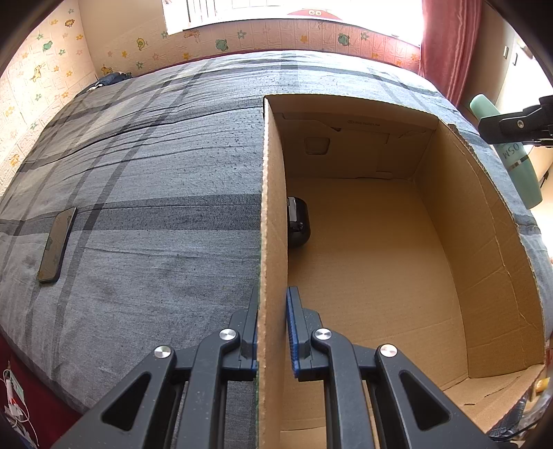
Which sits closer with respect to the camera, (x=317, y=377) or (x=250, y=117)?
(x=317, y=377)

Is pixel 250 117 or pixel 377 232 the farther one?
pixel 250 117

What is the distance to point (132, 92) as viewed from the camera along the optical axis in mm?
545

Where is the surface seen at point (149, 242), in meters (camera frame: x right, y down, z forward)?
(-0.148, 0.004, 0.224)

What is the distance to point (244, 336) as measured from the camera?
7.7 cm

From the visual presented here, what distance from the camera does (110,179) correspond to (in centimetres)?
29.5

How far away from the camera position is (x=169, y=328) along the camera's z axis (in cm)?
17.1

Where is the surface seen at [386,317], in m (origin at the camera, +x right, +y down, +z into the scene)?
(0.108, 0.075, 0.171)

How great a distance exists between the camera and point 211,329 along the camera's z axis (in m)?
0.172

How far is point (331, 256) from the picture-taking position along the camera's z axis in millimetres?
208

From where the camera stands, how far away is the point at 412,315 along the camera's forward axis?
6.63 inches

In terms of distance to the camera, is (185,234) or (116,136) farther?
(116,136)

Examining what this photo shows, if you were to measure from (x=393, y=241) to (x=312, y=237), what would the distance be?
9.4cm

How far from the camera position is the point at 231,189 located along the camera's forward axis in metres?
0.260

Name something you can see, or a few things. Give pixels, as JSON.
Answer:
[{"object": "bottle", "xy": [515, 162]}, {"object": "dark phone", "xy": [57, 240]}]

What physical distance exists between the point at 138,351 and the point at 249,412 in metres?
0.118

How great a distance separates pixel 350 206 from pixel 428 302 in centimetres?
14.4

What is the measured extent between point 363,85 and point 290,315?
26.14 inches
